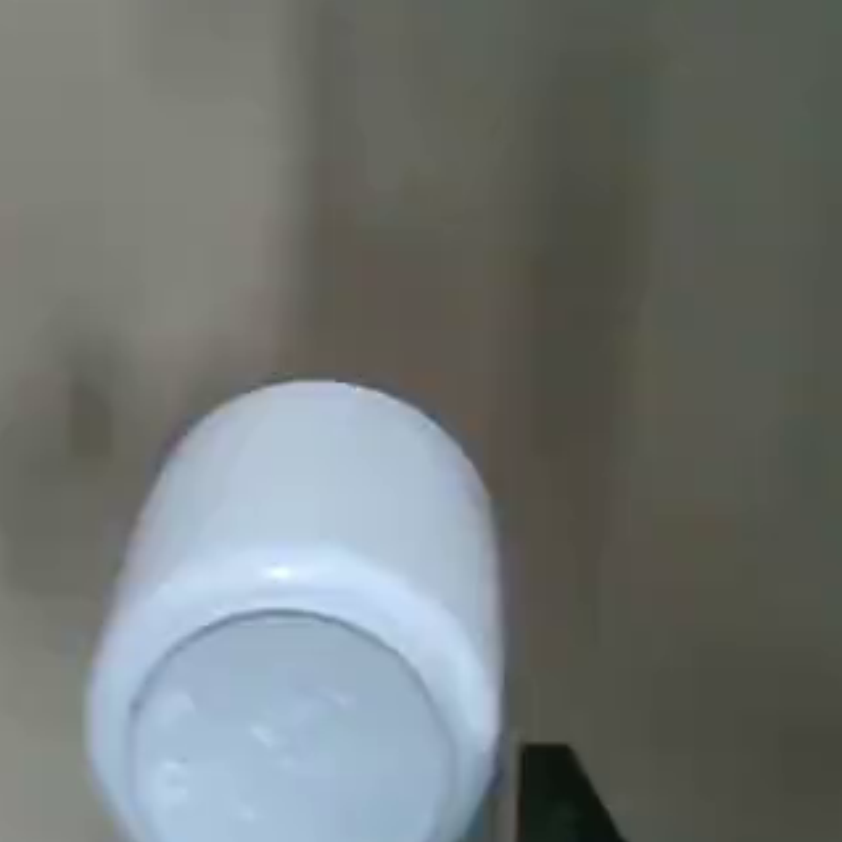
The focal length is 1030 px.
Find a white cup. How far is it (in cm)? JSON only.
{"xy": [299, 671], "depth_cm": 13.1}
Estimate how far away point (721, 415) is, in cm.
20.3
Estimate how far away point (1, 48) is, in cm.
20.1
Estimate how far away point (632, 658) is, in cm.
21.5
